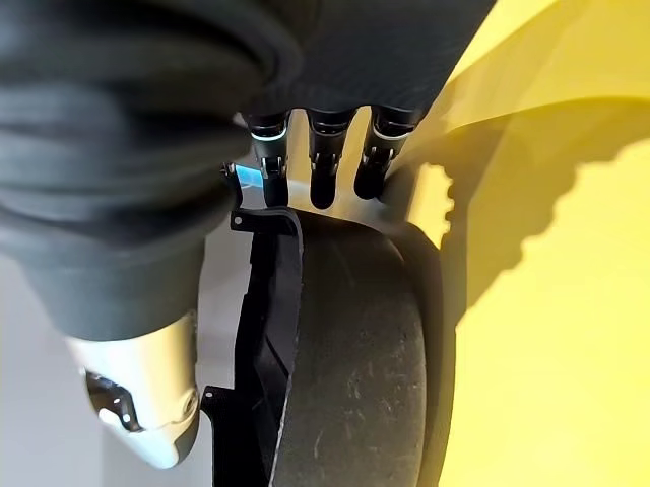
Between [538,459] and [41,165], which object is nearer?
[41,165]

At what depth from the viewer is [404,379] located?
0.336 feet

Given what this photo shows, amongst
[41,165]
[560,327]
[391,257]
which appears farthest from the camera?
[391,257]

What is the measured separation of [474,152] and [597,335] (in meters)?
0.07

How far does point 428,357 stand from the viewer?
0.431 feet

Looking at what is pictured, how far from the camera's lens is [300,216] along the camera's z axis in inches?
4.65

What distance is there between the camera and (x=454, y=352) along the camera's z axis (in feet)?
0.40

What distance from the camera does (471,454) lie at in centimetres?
11.1

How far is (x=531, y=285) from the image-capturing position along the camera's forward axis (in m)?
0.10

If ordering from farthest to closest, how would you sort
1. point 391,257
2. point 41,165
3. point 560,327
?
point 391,257 > point 560,327 > point 41,165

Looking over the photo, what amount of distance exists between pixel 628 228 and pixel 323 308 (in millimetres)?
81

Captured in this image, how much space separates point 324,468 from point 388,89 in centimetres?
10.0

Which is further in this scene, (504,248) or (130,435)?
(504,248)

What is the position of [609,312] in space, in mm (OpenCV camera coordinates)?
(77, 14, 82)

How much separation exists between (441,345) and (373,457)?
53mm

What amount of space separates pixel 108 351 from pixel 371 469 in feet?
0.25

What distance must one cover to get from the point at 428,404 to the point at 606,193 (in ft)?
0.31

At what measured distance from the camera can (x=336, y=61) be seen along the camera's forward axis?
0.229ft

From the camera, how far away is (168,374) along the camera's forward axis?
8.0 cm

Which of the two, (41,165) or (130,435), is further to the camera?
(130,435)

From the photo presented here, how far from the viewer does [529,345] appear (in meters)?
0.10

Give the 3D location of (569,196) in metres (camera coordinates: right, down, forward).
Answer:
(0.073, -0.018, 0.091)

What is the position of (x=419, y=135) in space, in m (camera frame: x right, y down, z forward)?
(0.051, -0.057, 0.149)
